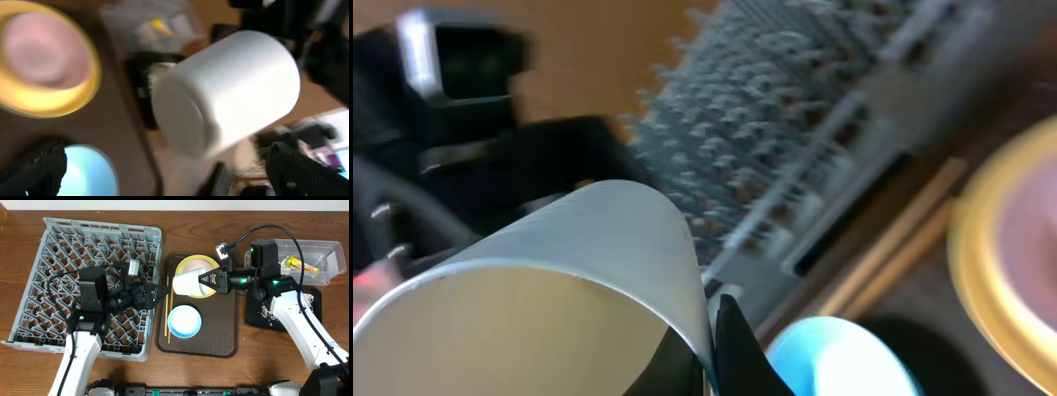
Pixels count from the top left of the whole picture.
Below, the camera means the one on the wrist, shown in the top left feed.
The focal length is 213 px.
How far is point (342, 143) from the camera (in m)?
2.397
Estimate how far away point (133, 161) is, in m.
0.399
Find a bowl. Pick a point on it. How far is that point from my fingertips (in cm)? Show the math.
Where the fingertips would meet: at (162, 153), depth ≈ 9.5 cm
Bowl: at (228, 92), depth ≈ 12.3 cm
Forward = object depth - fingertip depth = 12.3 - 9.5 = 2.8 cm
Right of the fingertips ≈ 3.8 cm
Down from the fingertips ≈ -2.6 cm
Total distance = √(forward² + right² + down²) = √(2.8² + 3.8² + (-2.6)²) = 5.4 cm
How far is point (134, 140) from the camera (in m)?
0.421
